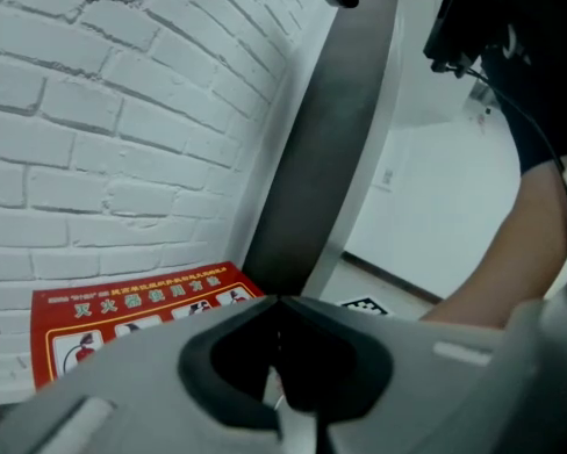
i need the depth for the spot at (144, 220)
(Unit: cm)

26.0 cm

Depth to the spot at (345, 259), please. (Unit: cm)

263.0 cm

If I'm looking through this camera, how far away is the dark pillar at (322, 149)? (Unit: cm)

39.7 cm

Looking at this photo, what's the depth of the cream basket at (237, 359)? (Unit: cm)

The camera can't see the cream basket from here.

